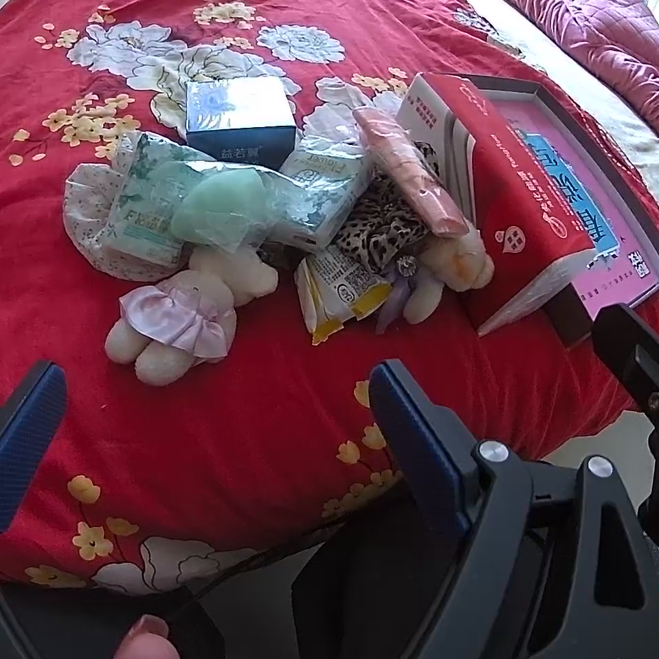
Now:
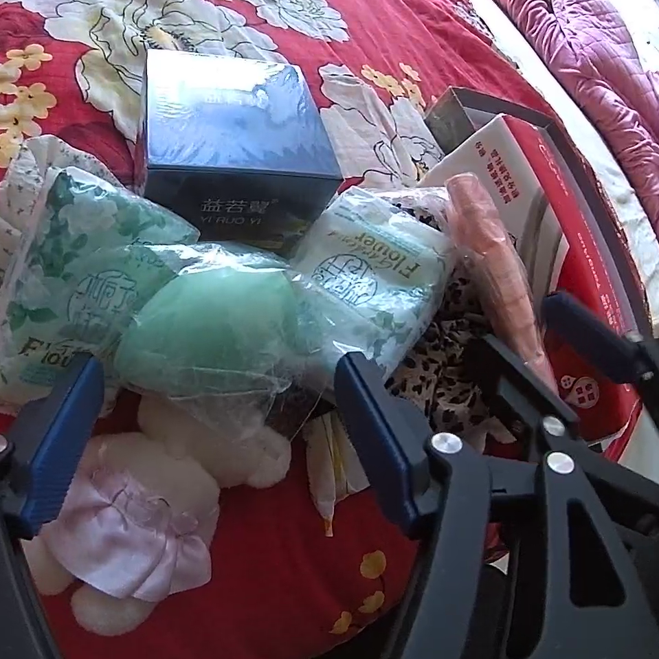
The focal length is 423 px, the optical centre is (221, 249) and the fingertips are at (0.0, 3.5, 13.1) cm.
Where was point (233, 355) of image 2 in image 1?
[229, 206]
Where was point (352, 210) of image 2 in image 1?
[306, 146]
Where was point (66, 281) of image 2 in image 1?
[148, 181]
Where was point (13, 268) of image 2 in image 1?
[120, 186]
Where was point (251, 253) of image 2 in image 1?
[243, 165]
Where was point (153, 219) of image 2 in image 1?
[190, 153]
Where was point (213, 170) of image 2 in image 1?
[222, 131]
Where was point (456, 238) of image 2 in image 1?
[364, 144]
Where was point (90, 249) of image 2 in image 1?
[159, 166]
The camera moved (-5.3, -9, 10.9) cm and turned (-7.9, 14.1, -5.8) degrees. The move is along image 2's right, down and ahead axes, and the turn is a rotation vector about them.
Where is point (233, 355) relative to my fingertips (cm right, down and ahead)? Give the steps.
Same point in image 1: (229, 206)
Lens distortion: small
With the camera's turn undone = (229, 206) rotated by (7.9, -14.1, 5.8) degrees = (130, 139)
Disparity in y = 139 − 355 = -216 px
Pixels from centre = 139 − 249 = -110 px
Depth = (focal length × move down − pixels from centre × move ahead) ÷ disparity = (423 × (-9) − (-110) × 10.9) ÷ (-216) = (-3807 − (-1199)) ÷ (-216) = -2608 ÷ (-216) = 12.1 cm
Right of the camera = (x − centre x) × depth ÷ focal length = (233 − 221) × 12.1 ÷ 423 = 0.3 cm
Down from the camera = (y − centre y) × depth ÷ focal length = (355 − 249) × 12.1 ÷ 423 = 3.0 cm
From the fingertips = (right, down, depth) − fingertips = (0.3, 3.0, 12.1) − (0.0, 3.5, 13.1) = (0.3, -0.5, -1.0) cm
Between the fingers? yes
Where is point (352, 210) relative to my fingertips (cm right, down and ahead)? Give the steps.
Same point in image 1: (306, 146)
Lens distortion: small
With the camera's turn undone = (306, 146) rotated by (7.9, -14.1, 5.8) degrees = (215, 89)
Disparity in x = 215 − 352 = -137 px
Pixels from centre = 215 − 221 = -6 px
Depth = (focal length × move right − pixels from centre × move ahead) ÷ disparity = (423 × (-5.3) − (-6) × 10.9) ÷ (-137) = (-2241.9 − (-65.4)) ÷ (-137) = -2176.5 ÷ (-137) = 15.9 cm
Right of the camera ≈ 5.1 cm
Down from the camera ≈ -1.5 cm
From the fingertips = (right, down, depth) − fingertips = (5.1, -1.5, 15.9) − (0.0, 3.5, 13.1) = (5.1, -5.0, 2.8) cm
Between the fingers? no
